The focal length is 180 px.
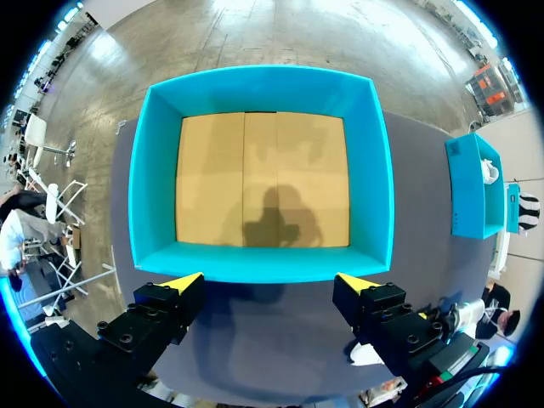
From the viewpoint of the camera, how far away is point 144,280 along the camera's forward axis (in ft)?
1.116

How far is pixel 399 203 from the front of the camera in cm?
34.4

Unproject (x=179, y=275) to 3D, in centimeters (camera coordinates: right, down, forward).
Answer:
(-12.0, 8.9, 20.4)

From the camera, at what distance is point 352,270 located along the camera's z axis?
0.682ft

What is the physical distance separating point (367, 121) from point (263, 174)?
0.698 feet

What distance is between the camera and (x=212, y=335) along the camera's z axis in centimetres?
34.2

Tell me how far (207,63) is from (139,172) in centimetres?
145.7

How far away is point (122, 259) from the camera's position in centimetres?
34.0

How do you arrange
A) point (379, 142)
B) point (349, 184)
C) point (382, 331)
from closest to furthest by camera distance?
point (382, 331), point (379, 142), point (349, 184)

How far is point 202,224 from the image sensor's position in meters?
0.337

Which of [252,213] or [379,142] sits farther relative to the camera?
[252,213]

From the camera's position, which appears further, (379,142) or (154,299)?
(379,142)

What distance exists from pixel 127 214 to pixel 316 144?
1.530 feet

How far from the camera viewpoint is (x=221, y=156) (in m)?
0.336

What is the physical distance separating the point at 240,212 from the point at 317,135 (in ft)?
0.714

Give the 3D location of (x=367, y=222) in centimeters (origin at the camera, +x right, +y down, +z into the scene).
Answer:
(16.1, 2.3, 26.7)

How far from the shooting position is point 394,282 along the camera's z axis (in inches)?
13.59

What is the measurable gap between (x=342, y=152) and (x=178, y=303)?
0.366 meters

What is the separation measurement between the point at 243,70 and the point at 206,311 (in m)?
0.471

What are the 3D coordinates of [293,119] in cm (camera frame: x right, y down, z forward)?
(4.7, -18.2, 33.5)

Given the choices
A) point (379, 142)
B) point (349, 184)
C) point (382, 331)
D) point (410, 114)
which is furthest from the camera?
point (410, 114)

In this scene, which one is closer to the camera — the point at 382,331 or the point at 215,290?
the point at 382,331

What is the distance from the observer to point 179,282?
0.088 m
